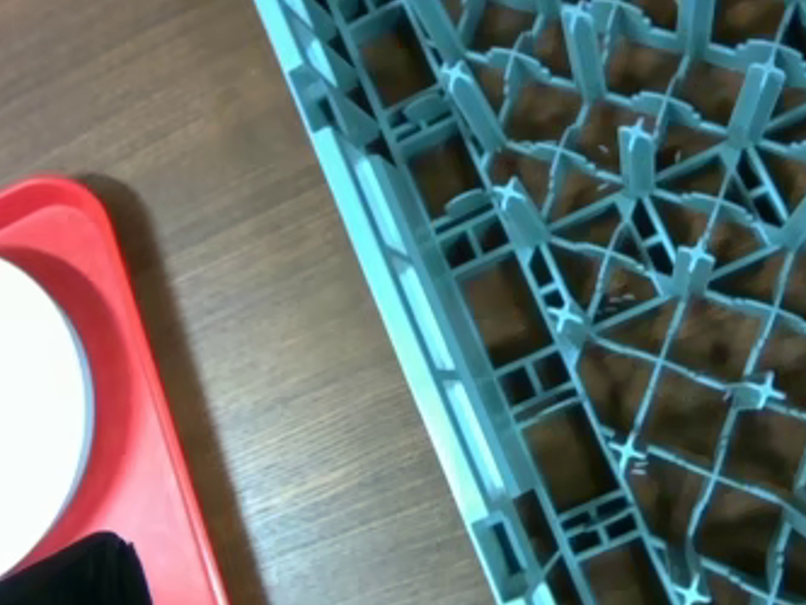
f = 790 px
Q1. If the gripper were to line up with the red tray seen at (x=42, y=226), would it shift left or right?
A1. left

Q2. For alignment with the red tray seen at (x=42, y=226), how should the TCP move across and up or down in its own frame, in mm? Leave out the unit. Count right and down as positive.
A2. [-264, 80]

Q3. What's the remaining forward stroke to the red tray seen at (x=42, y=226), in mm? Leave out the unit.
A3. 341

